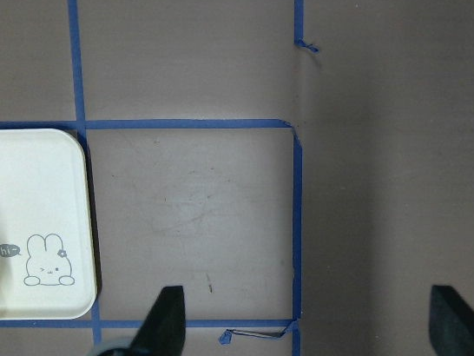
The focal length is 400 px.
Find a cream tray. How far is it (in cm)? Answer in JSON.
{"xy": [44, 191], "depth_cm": 45.7}
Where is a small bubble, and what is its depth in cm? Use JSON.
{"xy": [9, 248], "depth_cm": 46.7}
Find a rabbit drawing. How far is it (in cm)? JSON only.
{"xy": [46, 259], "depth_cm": 46.9}
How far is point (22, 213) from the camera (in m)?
0.461
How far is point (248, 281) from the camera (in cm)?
47.6
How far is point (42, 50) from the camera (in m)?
0.434
